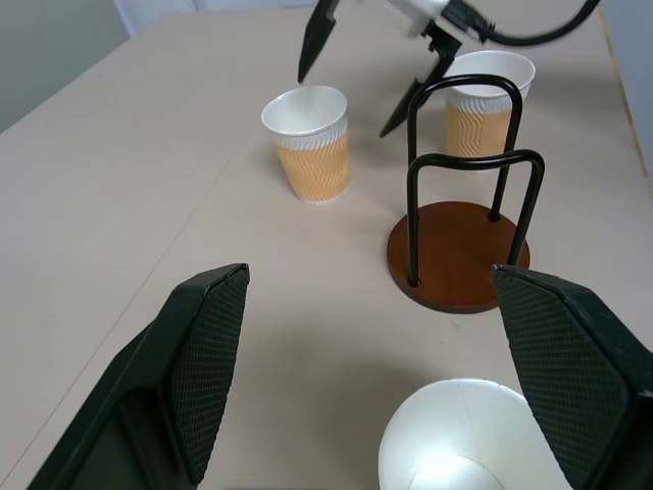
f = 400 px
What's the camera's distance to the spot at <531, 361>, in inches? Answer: About 3.3 in.
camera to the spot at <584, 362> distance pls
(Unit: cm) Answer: About 6.7 cm.
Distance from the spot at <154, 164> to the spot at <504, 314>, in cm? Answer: About 44.3 cm.
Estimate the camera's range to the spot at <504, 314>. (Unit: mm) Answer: About 98 mm.
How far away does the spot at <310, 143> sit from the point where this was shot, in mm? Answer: About 318 mm.
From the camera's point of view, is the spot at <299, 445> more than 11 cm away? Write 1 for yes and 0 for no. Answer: 1
